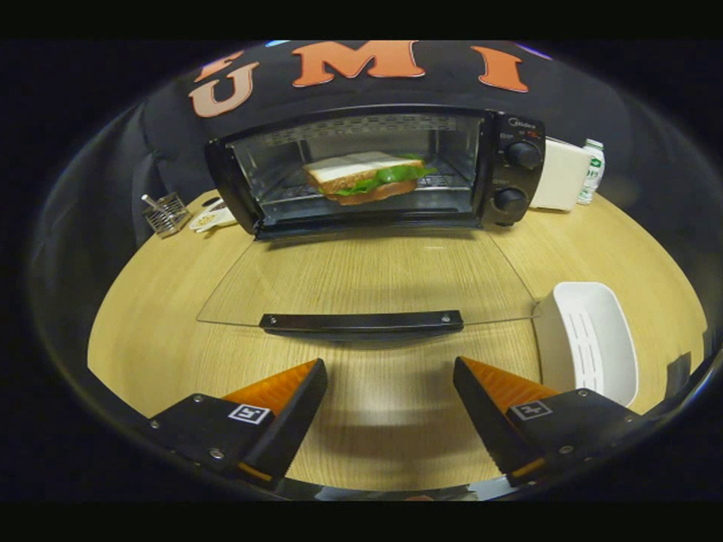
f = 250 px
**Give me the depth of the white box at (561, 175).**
25 cm

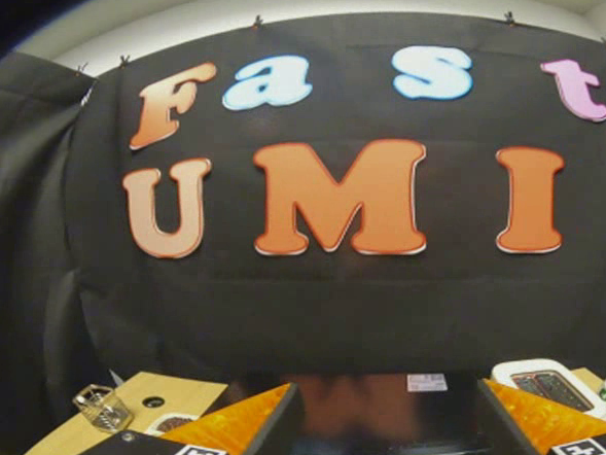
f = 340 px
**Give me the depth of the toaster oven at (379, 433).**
26 cm

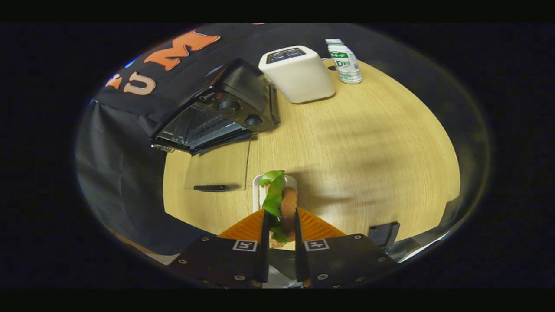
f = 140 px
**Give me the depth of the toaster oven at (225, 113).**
21 cm

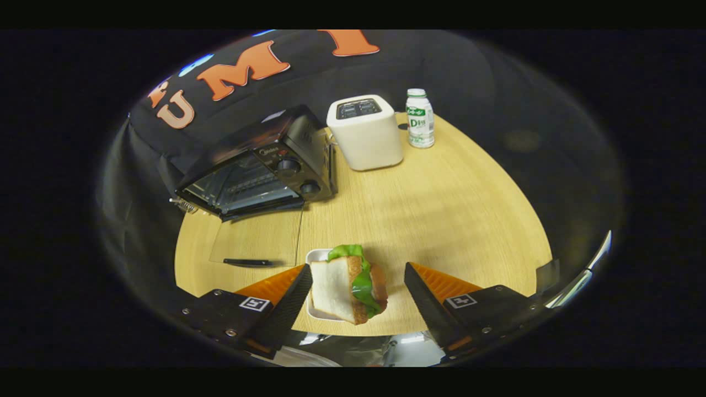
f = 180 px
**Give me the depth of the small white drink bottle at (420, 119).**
32 cm

